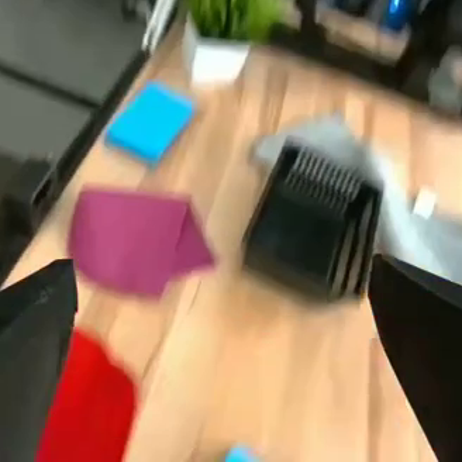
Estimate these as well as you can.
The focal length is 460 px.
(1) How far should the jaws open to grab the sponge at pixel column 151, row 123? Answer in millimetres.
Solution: 68 millimetres.
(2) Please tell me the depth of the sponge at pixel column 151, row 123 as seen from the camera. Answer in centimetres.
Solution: 51.0 centimetres.
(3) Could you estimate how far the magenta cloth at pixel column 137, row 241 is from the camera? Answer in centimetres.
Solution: 41.5 centimetres.
